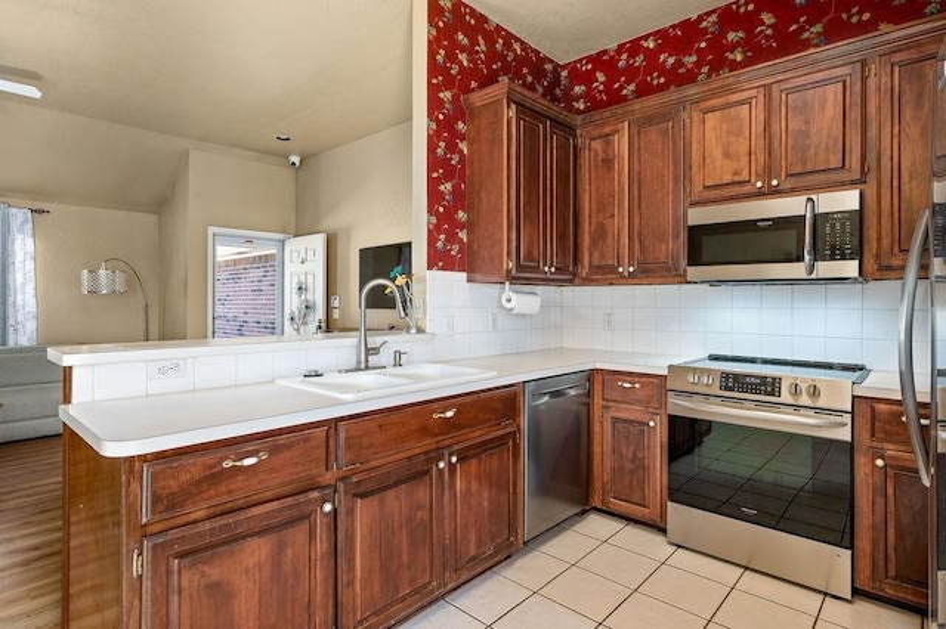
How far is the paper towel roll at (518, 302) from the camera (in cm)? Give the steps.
Edges: (500, 301), (541, 305)
Actual size: about 24.5 cm
Size in the image = sqrt((541 - 500)^2 + (305 - 301)^2) = 41 px
Focal length: about 510 px
Depth = focal length * actual size / size in the image = 510 * 24.5 / 41 = 304.8 cm
